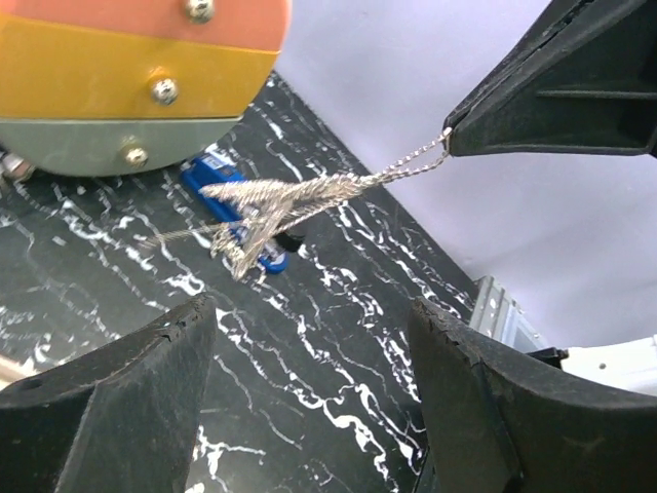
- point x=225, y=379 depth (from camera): 39.7 centimetres
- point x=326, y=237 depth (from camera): 58.2 centimetres
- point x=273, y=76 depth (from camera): 69.9 centimetres
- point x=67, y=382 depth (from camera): 7.3 centimetres
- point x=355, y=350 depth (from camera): 51.0 centimetres
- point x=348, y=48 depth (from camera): 68.0 centimetres
